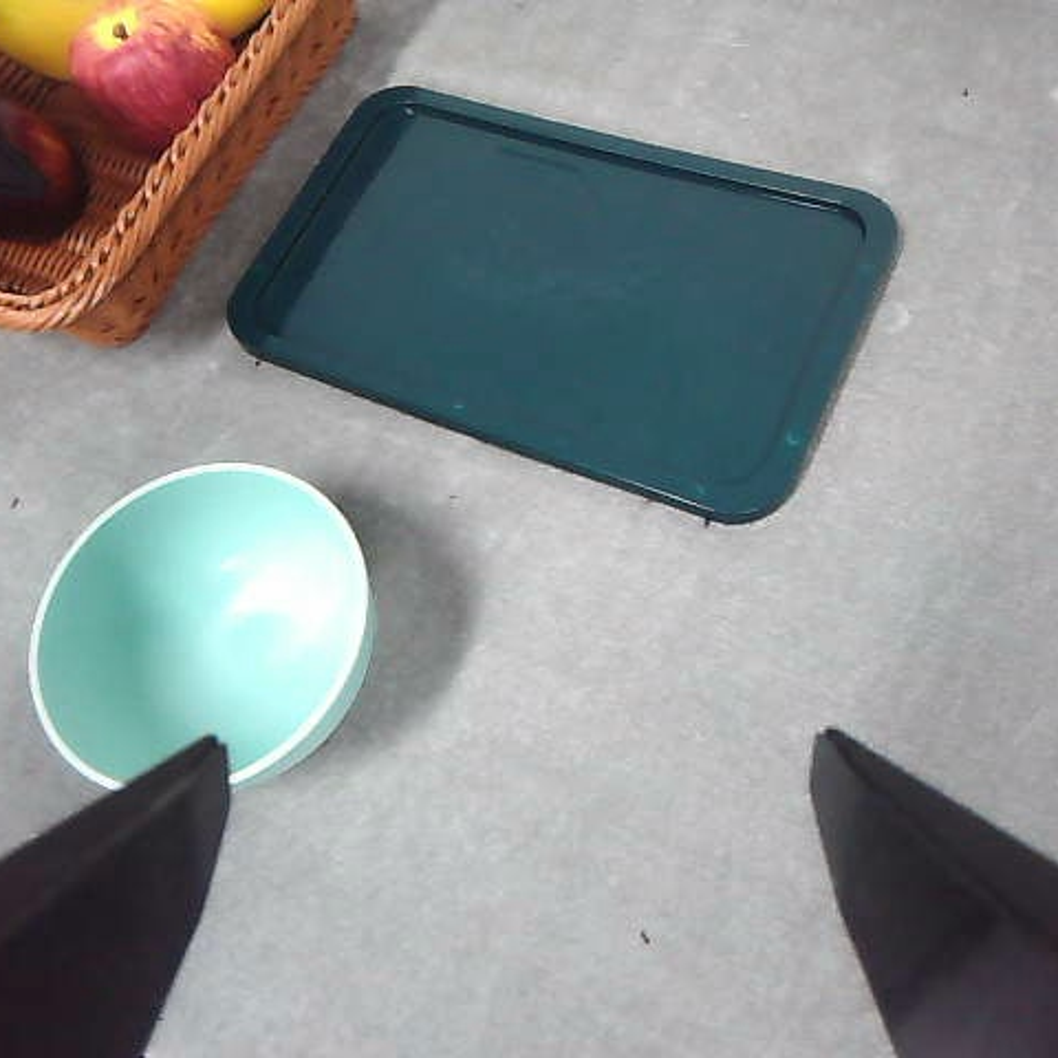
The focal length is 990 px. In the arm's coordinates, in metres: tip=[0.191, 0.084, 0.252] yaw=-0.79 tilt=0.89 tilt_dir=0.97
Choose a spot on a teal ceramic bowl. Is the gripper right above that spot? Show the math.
Teal ceramic bowl: at (203, 624)
Spot straight below the gripper: (669, 953)
Gap right in the image ≈ -0.177 m
Gap up in the image ≈ 0.120 m
Image right, in the arm's axes = (cos(yaw), sin(yaw)) = (cos(-0.79), sin(-0.79)) = (0.704, -0.710)
Image up, in the arm's axes = (-sin(yaw), cos(yaw)) = (0.710, 0.704)
Move = gap right · image right + gap up · image up = -0.177 · (0.704, -0.710) + 0.120 · (0.710, 0.704) = (-0.039, 0.210) m
Target = tip + move = (0.191, 0.084) + (-0.039, 0.210) = (0.152, 0.294) m
Length of the move = √((-0.039)² + 0.210²) = 0.214 m
Lined up (within 0.02 m)? 0.214 ≥ 0.02, so no
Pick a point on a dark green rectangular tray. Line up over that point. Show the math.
Dark green rectangular tray: at (569, 287)
Spot straight below the gripper: (669, 953)
Gap right in the image ≈ -0.026 m
Gap up in the image ≈ 0.268 m
Image right, in the arm's axes = (cos(yaw), sin(yaw)) = (cos(-0.79), sin(-0.79)) = (0.704, -0.710)
Image up, in the arm's axes = (-sin(yaw), cos(yaw)) = (0.710, 0.704)
Move = gap right · image right + gap up · image up = -0.026 · (0.704, -0.710) + 0.268 · (0.710, 0.704) = (0.172, 0.207) m
Target = tip + move = (0.191, 0.084) + (0.172, 0.207) = (0.363, 0.291) m
Length of the move = √(0.172² + 0.207²) = 0.269 m
Already lined up (within 0.02 m)? 0.269 ≥ 0.02, so no
